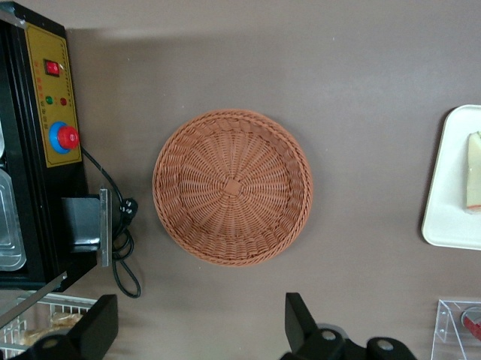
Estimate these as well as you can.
If the ratio of the length of the reddish-brown wicker basket at (x=233, y=179) to the length of the red stop button at (x=68, y=135) were reported as greater than 1, would that be an error?
=> no
With a single light equally far from each, which of the red stop button at (x=68, y=135) or the reddish-brown wicker basket at (x=233, y=179) would shade a tinier patch of the surface behind it?
=> the red stop button
